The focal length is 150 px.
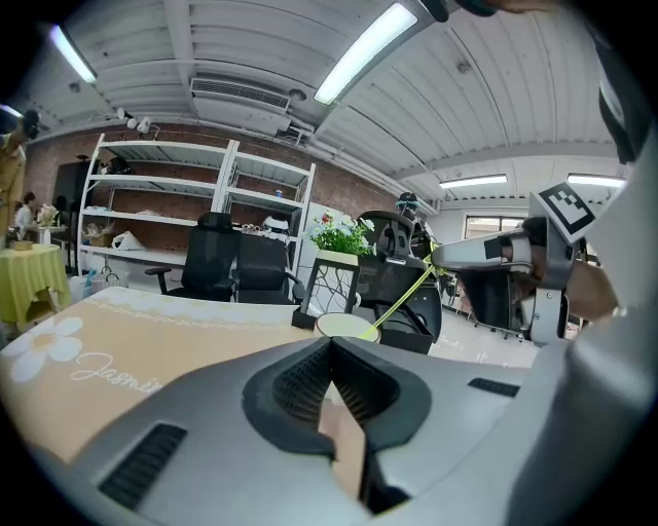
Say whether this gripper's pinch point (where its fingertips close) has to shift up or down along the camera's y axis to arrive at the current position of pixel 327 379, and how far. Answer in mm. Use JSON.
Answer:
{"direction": "down", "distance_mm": 32}

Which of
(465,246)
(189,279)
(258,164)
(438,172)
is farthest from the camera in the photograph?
(438,172)

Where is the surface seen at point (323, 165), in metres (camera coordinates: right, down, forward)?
(-0.100, -1.695, 2.442)

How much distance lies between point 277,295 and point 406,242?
4.098 feet

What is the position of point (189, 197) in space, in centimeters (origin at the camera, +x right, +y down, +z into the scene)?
(-187.2, -88.0, 157.6)

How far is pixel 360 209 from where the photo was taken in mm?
2927

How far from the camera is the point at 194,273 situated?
1.02 meters

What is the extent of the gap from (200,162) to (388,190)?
11.286 ft

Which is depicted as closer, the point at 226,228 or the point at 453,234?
the point at 226,228

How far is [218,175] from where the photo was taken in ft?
5.65

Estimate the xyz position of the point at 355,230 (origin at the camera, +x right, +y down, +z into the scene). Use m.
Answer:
(0.066, -0.082, 0.383)

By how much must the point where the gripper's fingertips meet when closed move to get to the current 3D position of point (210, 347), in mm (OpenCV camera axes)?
(-193, 79, 79)

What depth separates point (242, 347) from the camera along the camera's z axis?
0.701 feet

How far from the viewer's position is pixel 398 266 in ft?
1.90

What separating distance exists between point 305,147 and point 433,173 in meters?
2.42

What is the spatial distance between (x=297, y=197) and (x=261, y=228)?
32.72 inches

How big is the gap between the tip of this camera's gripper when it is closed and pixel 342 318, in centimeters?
8.7

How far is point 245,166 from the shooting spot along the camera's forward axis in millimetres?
1662

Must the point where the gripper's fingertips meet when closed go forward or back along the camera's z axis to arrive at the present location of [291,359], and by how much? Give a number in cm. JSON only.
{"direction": "back", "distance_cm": 3.5}

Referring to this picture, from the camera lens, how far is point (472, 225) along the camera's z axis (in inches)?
118.49

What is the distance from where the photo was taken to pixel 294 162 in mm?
2213

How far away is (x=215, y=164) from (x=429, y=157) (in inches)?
130.74

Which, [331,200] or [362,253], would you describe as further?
[331,200]

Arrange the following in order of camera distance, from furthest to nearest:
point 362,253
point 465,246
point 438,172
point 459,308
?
point 459,308 → point 438,172 → point 362,253 → point 465,246

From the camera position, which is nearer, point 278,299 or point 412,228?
point 412,228

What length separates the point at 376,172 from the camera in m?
2.49

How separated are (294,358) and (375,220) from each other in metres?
0.61
